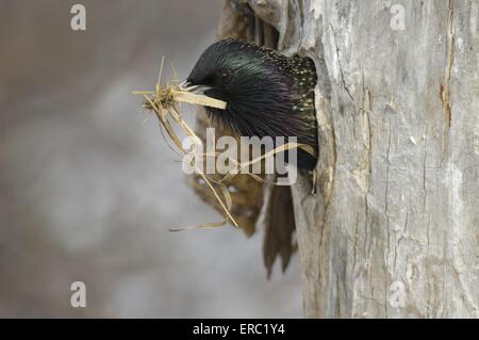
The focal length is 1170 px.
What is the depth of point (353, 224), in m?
0.646
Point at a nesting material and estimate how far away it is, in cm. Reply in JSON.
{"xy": [174, 112], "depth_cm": 64.4}
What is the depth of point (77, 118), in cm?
92.9
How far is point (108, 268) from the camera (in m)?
0.963
